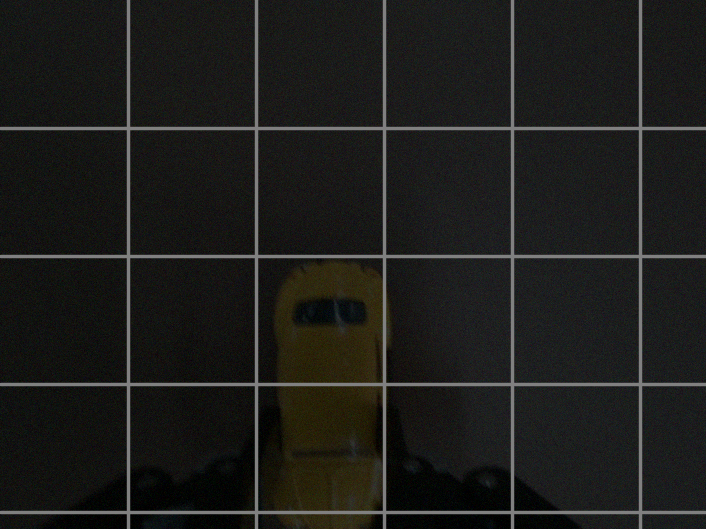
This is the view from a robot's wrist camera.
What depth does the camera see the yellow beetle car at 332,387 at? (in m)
That's 0.142 metres.

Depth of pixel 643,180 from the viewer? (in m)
Maybe 0.177 metres.

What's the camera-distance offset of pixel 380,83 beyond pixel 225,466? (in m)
Roughly 0.075 metres farther from the camera.

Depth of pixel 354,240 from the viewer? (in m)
I'd say 0.187 metres.

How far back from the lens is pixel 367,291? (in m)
About 0.150 metres.

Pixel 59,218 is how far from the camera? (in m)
I'd say 0.202 metres.

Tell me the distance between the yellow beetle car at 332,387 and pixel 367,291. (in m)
Just about 0.035 metres.

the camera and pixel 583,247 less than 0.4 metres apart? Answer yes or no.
yes

